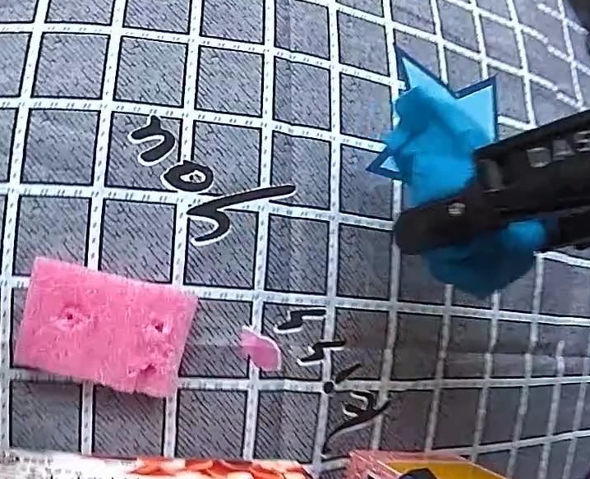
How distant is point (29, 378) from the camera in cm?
21.2

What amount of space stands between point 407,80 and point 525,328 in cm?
20.5

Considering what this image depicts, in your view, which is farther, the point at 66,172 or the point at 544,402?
the point at 544,402

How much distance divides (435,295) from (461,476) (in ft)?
0.392

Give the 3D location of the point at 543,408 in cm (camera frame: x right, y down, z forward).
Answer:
(21.5, 12.7, 37.0)

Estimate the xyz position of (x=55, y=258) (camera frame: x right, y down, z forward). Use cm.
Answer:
(-11.5, 0.7, 22.6)

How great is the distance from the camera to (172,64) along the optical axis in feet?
0.895

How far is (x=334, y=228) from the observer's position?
0.996 feet

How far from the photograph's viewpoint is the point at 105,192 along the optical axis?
24.4cm

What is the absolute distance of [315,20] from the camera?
12.86 inches

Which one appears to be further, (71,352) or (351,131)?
(351,131)

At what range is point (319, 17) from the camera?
32.8 cm

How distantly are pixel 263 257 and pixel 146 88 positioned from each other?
0.374 ft

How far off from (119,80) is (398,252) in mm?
197

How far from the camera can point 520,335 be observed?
0.367 m

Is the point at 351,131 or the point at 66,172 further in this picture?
the point at 351,131

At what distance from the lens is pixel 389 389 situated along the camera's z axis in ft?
0.987

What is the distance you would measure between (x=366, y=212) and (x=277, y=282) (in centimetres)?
7.8

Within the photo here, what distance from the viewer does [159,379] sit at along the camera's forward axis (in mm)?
235

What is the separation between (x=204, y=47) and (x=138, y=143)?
0.250 feet

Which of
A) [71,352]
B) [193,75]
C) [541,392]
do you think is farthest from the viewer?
[541,392]

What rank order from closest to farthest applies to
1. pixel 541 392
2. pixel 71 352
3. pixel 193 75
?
pixel 71 352, pixel 193 75, pixel 541 392

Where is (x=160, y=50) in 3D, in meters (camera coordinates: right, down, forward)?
(-0.071, -0.111, 0.271)
